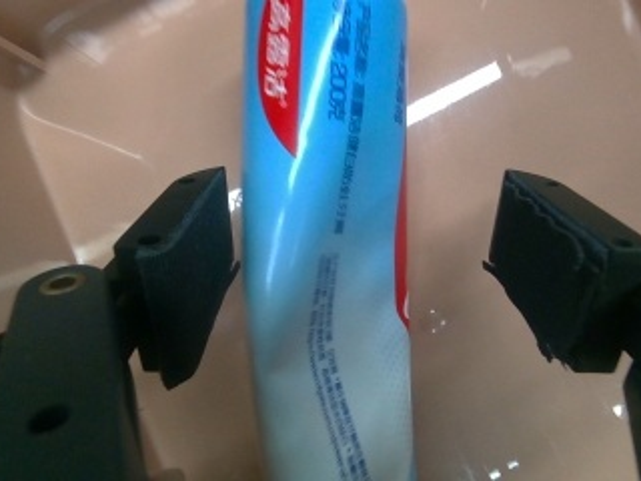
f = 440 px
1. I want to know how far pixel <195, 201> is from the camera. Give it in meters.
Pixel <195, 201> sits about 0.093 m away.
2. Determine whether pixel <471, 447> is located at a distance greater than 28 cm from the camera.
no
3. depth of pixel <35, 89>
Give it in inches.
Estimated at 5.4 in.
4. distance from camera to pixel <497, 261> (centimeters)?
Looks like 10.5 cm.
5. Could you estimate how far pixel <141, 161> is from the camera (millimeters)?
About 135 mm.
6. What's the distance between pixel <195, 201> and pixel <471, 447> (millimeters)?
My estimate is 107 mm.
